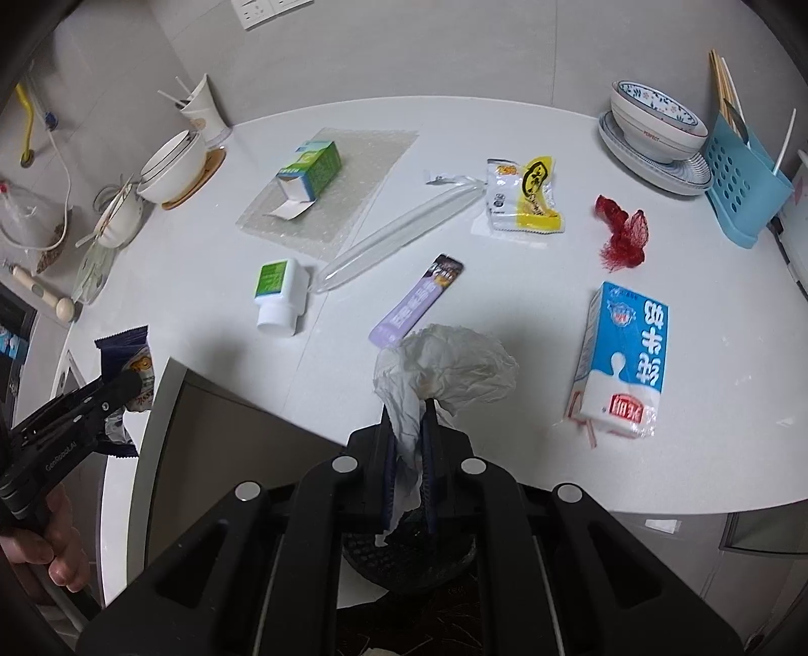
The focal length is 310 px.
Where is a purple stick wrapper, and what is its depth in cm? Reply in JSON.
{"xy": [444, 269], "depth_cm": 27.0}
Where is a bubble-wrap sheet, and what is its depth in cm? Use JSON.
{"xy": [318, 233], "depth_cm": 32.8}
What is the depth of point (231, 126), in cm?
58.0
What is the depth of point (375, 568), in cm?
45.4
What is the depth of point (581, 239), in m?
0.270
